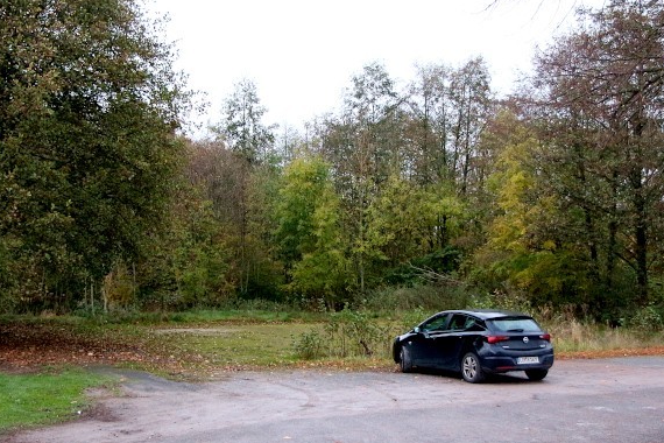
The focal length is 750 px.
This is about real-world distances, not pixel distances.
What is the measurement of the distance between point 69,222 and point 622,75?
520 inches

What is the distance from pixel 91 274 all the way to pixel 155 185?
11.8ft

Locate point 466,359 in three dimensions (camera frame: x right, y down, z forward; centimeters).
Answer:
(278, 286, 1541)

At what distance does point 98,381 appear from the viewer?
48.2 ft

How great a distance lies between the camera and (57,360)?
58.2 ft

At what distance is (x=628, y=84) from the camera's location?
31.8 ft

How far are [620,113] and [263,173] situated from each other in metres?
46.5

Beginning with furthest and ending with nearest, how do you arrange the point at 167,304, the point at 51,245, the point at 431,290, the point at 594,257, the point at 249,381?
the point at 167,304 → the point at 431,290 → the point at 594,257 → the point at 51,245 → the point at 249,381

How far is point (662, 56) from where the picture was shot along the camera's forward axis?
365 inches

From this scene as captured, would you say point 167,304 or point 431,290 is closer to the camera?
point 431,290

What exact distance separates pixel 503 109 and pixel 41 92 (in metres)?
24.8

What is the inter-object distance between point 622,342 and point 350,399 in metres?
14.3

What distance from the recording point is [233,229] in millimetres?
50975

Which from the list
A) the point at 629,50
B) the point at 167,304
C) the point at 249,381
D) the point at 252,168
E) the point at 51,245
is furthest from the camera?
the point at 252,168

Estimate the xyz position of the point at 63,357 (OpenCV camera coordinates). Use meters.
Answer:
(-6.76, 3.42, 18.70)

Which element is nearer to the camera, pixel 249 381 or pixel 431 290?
pixel 249 381

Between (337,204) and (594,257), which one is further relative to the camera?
(337,204)

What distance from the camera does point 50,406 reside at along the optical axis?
39.3 ft

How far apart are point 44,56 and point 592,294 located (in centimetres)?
2486

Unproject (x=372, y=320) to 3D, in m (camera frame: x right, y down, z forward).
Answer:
(1.13, 2.79, 21.09)

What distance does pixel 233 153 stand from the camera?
5308 cm

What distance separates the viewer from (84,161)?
1959 centimetres

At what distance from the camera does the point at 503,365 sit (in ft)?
48.6
